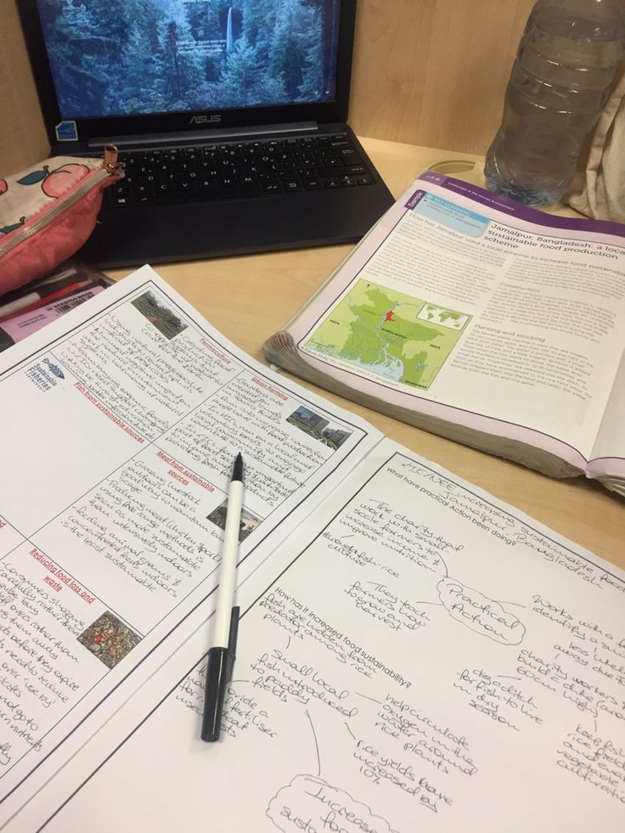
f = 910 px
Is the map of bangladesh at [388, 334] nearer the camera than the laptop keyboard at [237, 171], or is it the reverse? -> the map of bangladesh
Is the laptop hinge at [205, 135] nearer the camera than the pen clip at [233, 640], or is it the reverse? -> the pen clip
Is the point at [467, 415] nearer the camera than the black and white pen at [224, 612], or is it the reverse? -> the black and white pen at [224, 612]
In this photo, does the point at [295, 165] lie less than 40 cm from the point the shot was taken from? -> no
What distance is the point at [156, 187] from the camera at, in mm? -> 724 mm
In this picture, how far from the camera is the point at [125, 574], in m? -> 0.494 m
